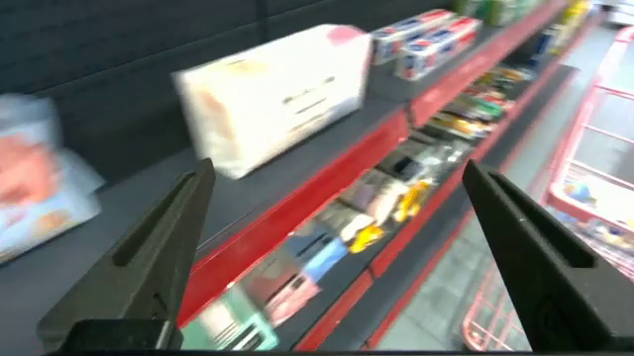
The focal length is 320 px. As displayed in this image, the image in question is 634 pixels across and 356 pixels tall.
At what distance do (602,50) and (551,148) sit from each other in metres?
1.714

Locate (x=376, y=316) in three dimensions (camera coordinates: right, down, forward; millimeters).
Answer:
(199, 434, 1054)

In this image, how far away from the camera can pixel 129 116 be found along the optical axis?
477 millimetres

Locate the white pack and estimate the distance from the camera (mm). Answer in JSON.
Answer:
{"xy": [277, 94], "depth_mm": 310}

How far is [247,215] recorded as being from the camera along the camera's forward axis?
1.043 ft

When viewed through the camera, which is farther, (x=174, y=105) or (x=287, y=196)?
(x=174, y=105)

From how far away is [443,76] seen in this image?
0.514 metres

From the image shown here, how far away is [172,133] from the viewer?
1.428ft

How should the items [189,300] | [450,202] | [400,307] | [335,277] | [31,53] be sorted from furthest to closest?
1. [450,202]
2. [400,307]
3. [335,277]
4. [31,53]
5. [189,300]

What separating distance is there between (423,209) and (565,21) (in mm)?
1217

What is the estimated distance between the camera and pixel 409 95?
46.6 centimetres

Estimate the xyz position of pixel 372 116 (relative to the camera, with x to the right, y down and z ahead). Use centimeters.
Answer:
(7.5, -8.8, 42.9)

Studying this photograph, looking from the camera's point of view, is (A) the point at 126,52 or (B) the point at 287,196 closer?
(B) the point at 287,196

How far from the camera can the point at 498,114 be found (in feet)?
3.855

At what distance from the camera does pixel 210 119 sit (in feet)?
1.015

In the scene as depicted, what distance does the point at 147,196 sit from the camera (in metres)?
0.347

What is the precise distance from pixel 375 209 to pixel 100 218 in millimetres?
606

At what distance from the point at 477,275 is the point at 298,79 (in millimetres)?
1265
